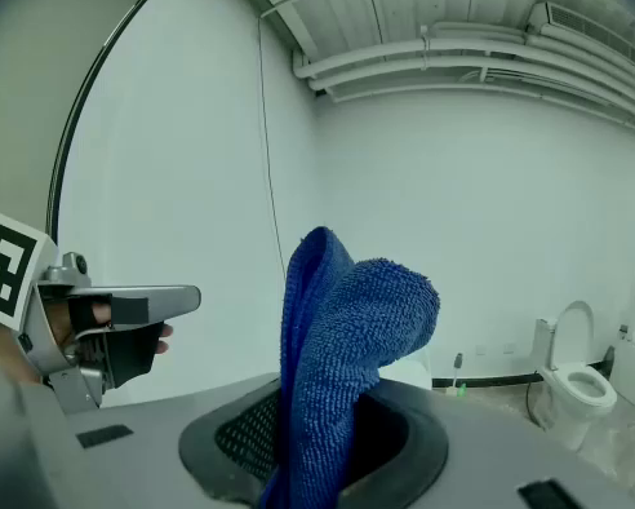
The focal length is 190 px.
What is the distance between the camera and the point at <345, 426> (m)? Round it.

Approximately 0.06m.

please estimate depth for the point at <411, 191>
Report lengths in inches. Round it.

Approximately 54in.

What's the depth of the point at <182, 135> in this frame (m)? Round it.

Approximately 0.49m.

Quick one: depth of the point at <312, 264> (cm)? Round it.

Approximately 10cm.

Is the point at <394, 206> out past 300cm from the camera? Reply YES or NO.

NO.

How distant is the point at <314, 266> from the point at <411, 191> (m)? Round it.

Approximately 1.54m.

